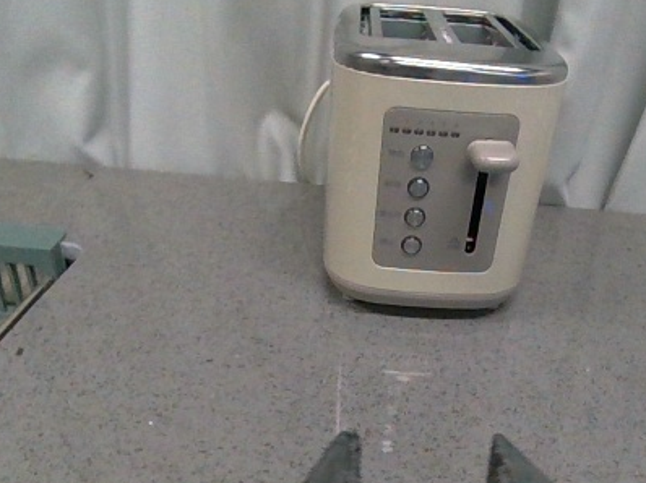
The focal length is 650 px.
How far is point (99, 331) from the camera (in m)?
0.460
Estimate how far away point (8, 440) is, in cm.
36.4
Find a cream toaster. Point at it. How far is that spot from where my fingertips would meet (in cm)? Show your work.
Where the fingertips would meet: at (420, 452), depth ≈ 10.2 cm
Cream toaster: at (443, 94), depth ≈ 39.8 cm
Ahead = object depth − fingertip depth = 39.8 − 10.2 = 29.6 cm
Right of the fingertips ≈ 4.5 cm
Down from the fingertips ≈ -16.7 cm
Straight-line distance = √(ahead² + right² + down²) = √(29.6² + 4.5² + (-16.7)²) = 34.3 cm
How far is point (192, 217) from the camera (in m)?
0.631
